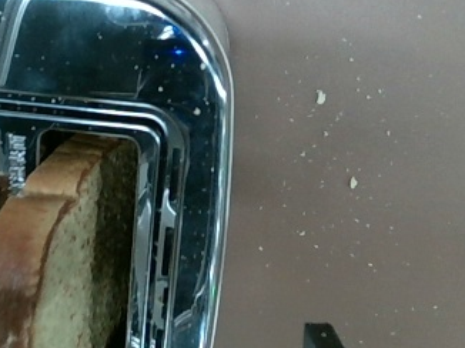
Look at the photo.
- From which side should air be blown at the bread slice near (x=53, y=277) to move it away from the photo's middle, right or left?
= right
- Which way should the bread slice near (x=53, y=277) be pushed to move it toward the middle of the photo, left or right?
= right
